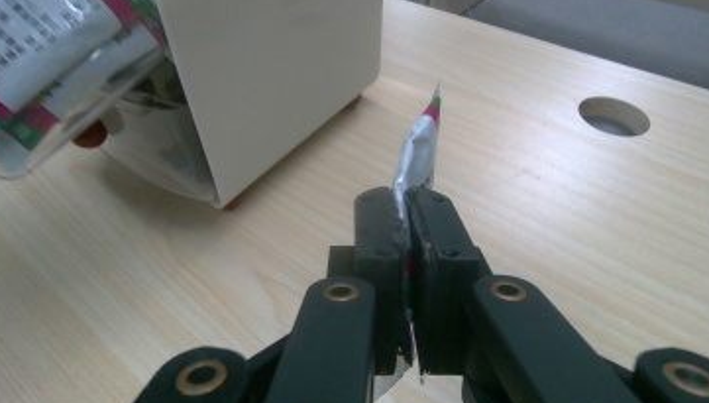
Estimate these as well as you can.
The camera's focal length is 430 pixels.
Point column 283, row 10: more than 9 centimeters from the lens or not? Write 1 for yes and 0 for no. 1
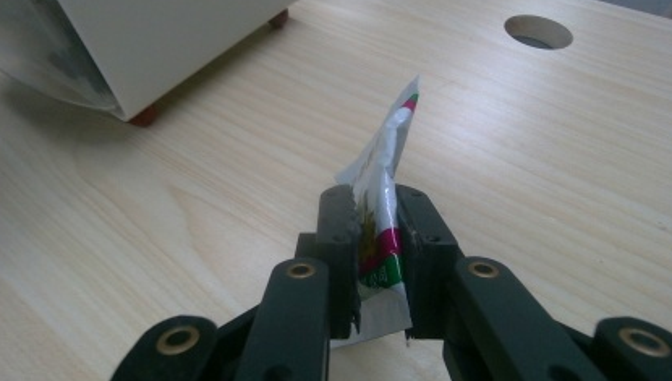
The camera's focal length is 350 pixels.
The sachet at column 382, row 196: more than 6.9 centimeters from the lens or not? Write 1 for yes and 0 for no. 1
